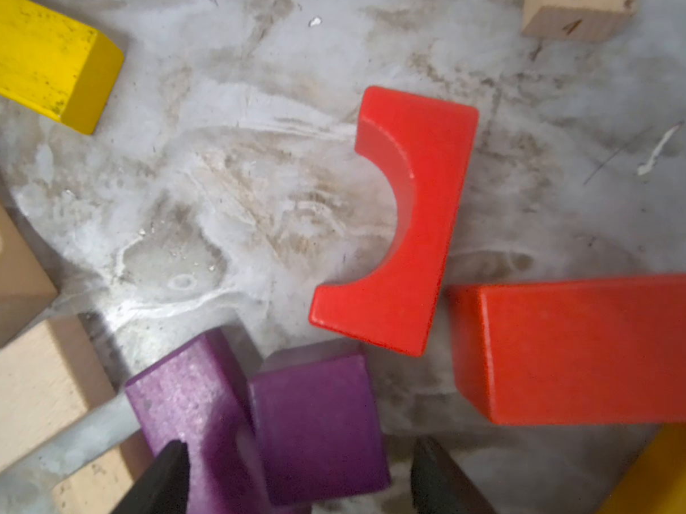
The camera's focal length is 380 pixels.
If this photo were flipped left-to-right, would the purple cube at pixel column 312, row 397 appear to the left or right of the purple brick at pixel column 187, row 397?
left
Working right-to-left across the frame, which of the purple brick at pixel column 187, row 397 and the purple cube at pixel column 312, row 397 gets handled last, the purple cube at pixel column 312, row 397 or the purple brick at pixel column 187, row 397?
the purple brick
